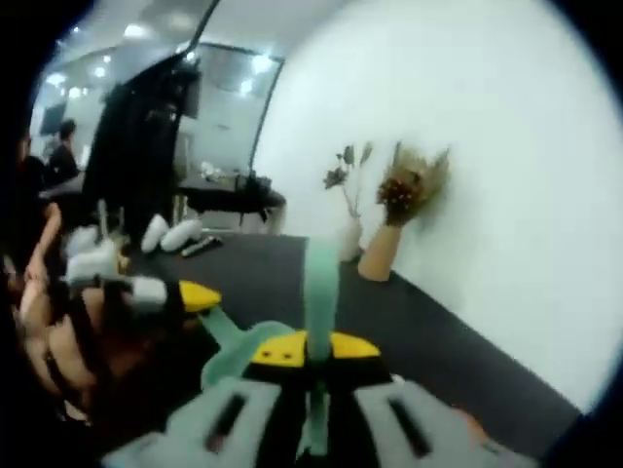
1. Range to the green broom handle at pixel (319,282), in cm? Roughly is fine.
around 6 centimetres
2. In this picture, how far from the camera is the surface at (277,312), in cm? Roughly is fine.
around 29 centimetres
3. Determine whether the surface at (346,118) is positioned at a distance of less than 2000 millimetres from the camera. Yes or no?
yes
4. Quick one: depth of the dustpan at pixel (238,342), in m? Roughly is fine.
around 0.17 metres
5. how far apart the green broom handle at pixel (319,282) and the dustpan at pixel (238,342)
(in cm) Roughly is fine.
around 17 centimetres
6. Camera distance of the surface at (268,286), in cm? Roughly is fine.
around 35 centimetres
